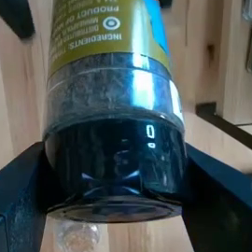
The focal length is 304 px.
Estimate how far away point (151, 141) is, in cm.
7.9
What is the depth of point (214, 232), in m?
0.075
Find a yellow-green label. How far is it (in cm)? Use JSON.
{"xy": [100, 18], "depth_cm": 9.8}
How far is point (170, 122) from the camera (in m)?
0.085
